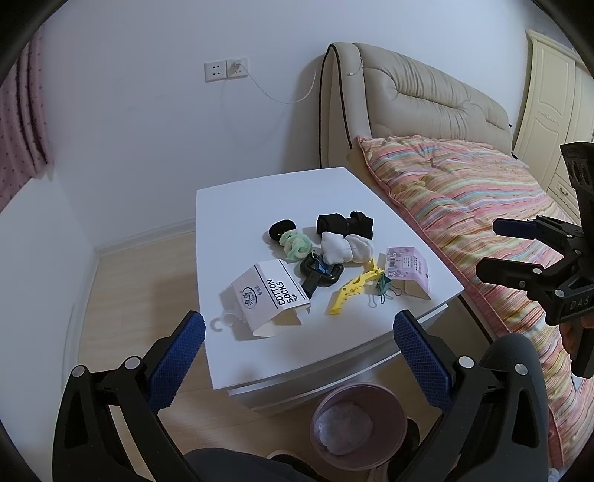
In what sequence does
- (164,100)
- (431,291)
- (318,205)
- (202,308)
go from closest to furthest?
(202,308) < (431,291) < (318,205) < (164,100)

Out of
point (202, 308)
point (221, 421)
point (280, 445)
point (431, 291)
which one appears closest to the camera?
point (202, 308)

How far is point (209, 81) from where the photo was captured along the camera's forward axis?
655 mm

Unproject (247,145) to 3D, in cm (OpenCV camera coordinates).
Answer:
(-22.6, -46.0, 90.7)

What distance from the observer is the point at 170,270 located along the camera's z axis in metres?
0.90

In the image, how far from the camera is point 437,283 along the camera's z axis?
27.7 cm

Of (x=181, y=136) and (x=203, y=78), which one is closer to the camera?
(x=203, y=78)

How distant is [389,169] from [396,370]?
0.64 meters

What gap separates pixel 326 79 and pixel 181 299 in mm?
1068

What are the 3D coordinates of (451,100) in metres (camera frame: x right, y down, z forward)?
(0.747, -0.743, 0.751)

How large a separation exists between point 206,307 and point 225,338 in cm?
4.8

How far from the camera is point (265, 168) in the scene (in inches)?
40.01

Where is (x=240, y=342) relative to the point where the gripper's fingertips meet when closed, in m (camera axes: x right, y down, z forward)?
(-0.061, 0.060, 0.089)

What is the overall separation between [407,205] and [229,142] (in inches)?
29.35

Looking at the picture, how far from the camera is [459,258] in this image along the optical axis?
447 millimetres

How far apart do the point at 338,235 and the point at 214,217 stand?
0.21 meters

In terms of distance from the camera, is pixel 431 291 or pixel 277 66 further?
pixel 277 66

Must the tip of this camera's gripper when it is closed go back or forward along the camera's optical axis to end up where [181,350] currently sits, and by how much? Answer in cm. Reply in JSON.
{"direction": "back", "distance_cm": 5.1}

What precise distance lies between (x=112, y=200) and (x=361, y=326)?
1.15 m

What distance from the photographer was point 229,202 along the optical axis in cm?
40.1

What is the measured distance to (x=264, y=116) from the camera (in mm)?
840

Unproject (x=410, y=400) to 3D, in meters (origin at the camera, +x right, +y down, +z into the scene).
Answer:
(0.347, 0.468, 0.536)

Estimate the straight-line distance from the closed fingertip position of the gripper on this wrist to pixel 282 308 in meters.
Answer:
0.07

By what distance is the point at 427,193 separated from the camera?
1.842 ft

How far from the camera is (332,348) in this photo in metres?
0.22

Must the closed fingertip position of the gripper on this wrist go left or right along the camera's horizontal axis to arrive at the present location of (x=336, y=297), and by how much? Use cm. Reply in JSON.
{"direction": "right", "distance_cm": 4.4}
